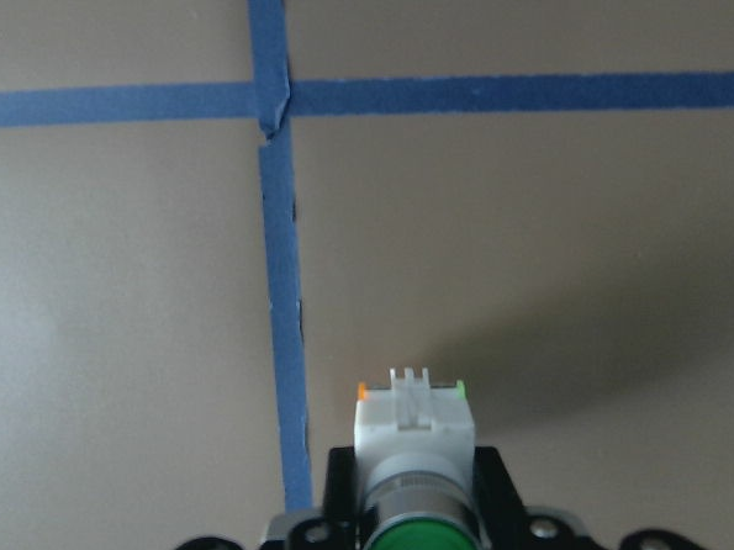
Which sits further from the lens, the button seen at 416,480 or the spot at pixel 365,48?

spot at pixel 365,48

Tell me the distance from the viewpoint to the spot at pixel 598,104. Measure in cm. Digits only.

16.0

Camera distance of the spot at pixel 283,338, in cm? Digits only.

18.5

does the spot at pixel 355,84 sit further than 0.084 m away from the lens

yes

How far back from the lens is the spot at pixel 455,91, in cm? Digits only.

16.2

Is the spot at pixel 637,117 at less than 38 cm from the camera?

yes

